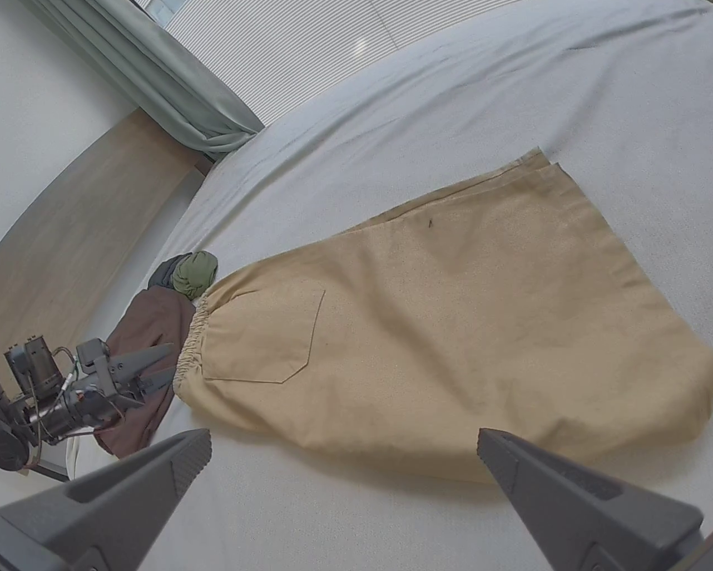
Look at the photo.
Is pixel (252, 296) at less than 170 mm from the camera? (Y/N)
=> N
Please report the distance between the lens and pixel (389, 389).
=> 205 mm
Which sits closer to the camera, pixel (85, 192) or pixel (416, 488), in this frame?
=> Pixel (416, 488)
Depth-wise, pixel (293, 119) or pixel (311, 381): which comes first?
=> Pixel (311, 381)
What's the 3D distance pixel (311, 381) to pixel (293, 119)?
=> 990 mm
